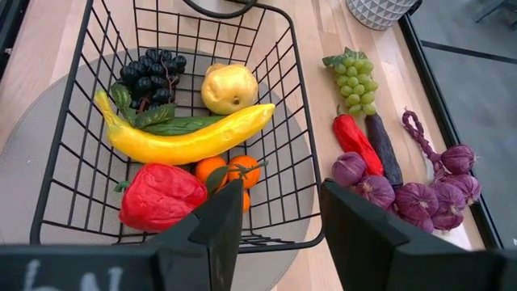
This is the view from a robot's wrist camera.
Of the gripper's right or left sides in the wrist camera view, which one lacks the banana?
right
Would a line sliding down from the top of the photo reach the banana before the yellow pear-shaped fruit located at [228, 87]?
no
